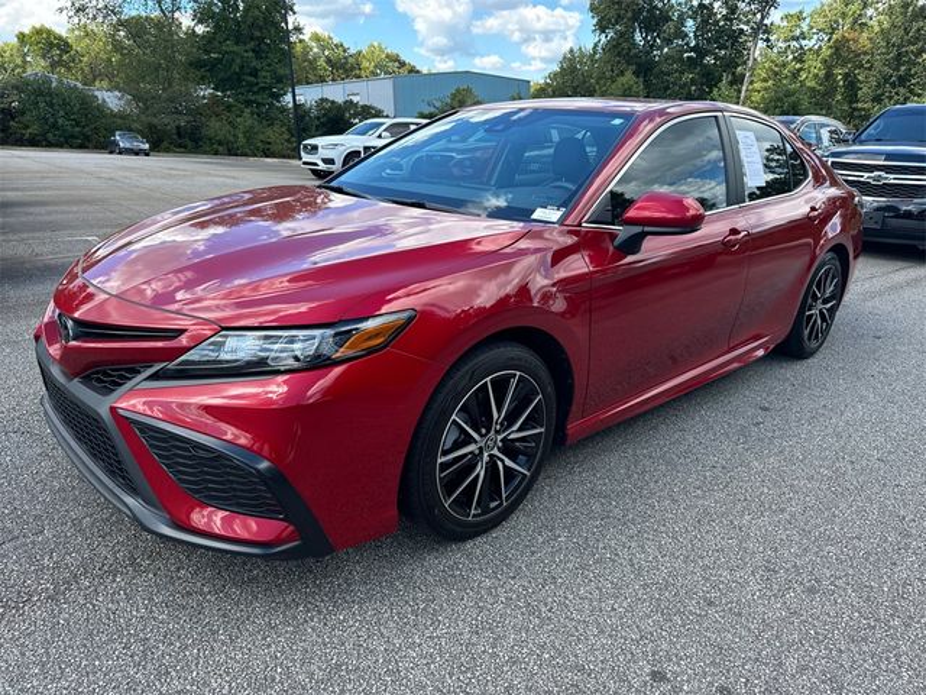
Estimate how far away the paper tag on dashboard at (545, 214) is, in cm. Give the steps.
Endpoints: (532, 213), (561, 215)
Actual size ~ 12.0 cm
Size in pixels = sqrt((561 - 532)**2 + (215 - 213)**2) = 29 px
Focal length ~ 660 px
Depth = focal length * actual size / size in pixels = 660 * 12.0 / 29 = 273.1 cm
